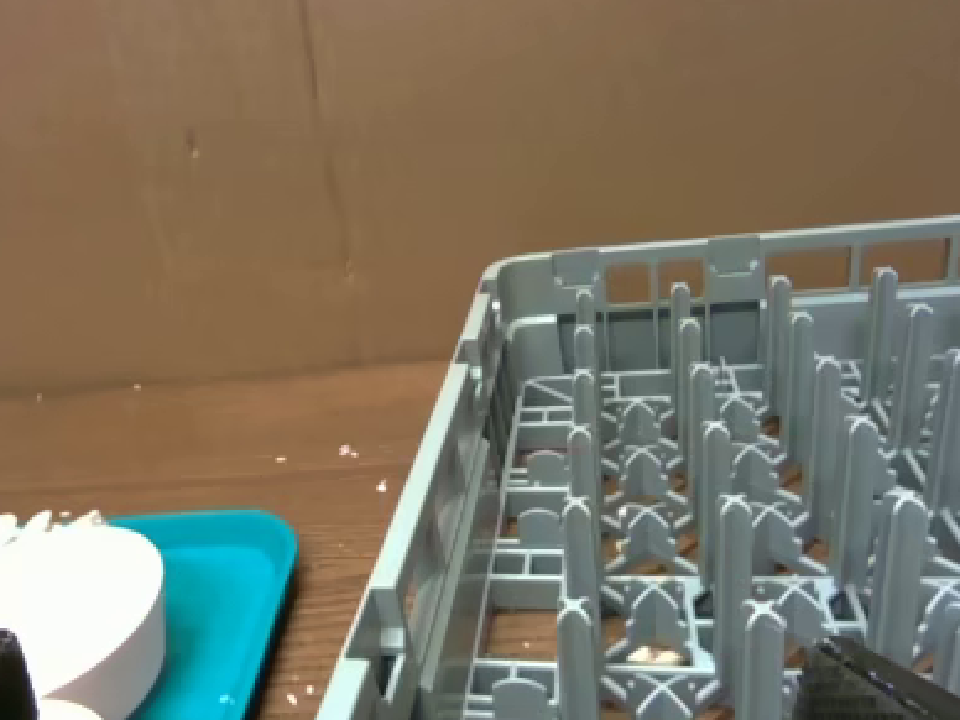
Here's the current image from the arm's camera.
Operator: In gripper-forward terms, how far away is the teal tray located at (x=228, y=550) from the tips?
Robot: 29.5 cm.
Operator: is the teal tray more right than the gripper fingers
Robot: No.
